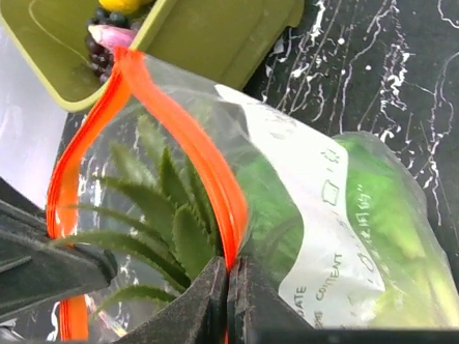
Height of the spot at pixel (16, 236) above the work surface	28.6cm
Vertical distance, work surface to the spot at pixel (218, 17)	10.9cm
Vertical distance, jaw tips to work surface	26.5cm
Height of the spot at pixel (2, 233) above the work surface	29.0cm
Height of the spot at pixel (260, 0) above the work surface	7.6cm
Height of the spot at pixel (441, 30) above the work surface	0.0cm
